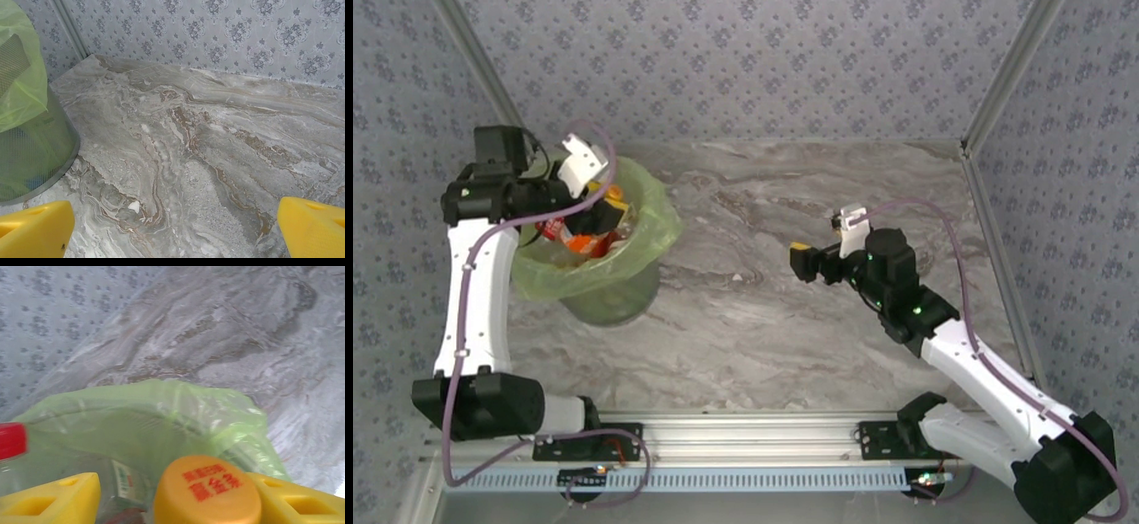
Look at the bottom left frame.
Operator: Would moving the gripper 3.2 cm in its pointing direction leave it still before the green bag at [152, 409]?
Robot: yep
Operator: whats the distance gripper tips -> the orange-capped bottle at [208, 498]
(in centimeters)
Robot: About 3.1 cm.
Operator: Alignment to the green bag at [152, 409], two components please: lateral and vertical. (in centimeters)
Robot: 1.1 cm left and 0.5 cm up.
